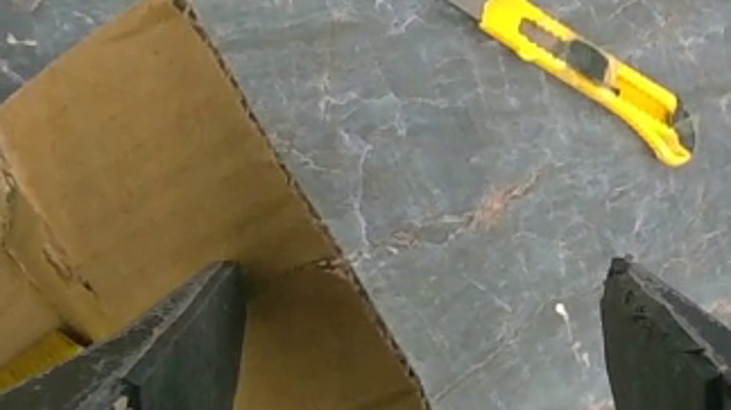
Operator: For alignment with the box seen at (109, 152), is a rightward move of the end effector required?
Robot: No
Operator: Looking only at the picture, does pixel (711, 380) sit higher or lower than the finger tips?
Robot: Lower
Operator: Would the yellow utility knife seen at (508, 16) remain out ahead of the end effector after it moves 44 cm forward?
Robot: No
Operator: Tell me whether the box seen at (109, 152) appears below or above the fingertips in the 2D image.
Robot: Above
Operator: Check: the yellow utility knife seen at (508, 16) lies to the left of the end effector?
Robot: No
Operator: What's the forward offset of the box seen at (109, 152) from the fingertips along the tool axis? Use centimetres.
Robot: 3
